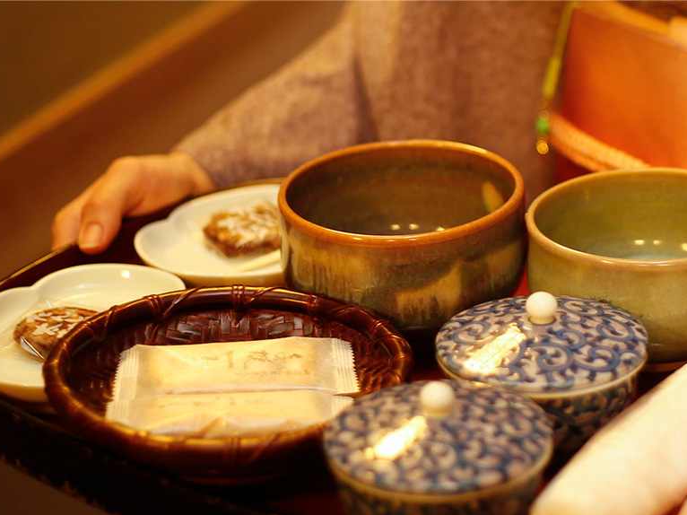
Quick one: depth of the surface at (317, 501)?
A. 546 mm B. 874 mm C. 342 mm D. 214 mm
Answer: A. 546 mm
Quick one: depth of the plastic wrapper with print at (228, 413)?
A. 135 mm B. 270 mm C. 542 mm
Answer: C. 542 mm
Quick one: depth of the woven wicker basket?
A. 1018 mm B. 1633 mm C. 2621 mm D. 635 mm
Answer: D. 635 mm
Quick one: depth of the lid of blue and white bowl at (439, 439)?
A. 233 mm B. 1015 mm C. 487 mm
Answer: C. 487 mm
